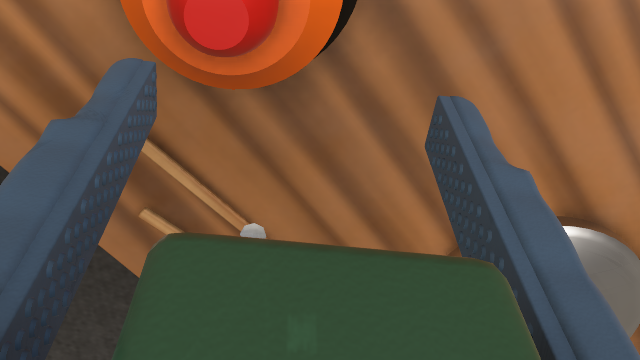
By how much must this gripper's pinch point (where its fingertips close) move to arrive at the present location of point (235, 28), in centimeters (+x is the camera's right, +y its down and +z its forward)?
(-2.5, -3.6, 5.6)

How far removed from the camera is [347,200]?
42.9 cm

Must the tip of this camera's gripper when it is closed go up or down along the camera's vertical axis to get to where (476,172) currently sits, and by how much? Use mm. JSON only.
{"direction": "down", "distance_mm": 19}

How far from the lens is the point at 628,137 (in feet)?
1.326

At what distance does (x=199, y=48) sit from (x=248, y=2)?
0.092 ft

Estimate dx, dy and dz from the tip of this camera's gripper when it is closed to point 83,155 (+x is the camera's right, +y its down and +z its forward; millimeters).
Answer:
(-39, 16, -52)

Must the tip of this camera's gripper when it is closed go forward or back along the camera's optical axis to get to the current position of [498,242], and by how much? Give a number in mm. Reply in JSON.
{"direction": "back", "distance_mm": 54}

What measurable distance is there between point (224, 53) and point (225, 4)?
2.1 centimetres

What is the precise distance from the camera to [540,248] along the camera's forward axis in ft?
0.359

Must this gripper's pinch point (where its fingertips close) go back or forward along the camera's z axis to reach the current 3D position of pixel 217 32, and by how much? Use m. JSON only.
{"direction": "forward", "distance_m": 0.057}

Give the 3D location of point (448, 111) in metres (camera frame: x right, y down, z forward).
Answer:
(0.034, -0.018, 0.157)

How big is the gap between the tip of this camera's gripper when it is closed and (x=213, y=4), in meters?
0.075

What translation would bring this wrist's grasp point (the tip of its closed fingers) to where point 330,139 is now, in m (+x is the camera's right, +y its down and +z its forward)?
(0.014, -0.006, 0.234)

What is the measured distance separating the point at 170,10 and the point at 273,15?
1.57 inches

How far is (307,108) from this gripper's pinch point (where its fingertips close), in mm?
223

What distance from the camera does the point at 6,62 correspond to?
368 millimetres

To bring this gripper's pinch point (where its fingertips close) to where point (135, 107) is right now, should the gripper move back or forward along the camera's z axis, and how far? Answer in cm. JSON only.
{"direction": "back", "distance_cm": 2.7}

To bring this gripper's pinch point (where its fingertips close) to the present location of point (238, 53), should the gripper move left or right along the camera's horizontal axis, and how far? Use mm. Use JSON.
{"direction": "left", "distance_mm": 26}

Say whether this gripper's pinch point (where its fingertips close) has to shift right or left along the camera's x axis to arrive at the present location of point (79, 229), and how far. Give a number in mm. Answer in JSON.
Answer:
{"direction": "left", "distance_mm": 35}

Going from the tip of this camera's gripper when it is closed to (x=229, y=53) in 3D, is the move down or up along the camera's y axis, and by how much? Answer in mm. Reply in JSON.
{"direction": "up", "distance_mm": 29}
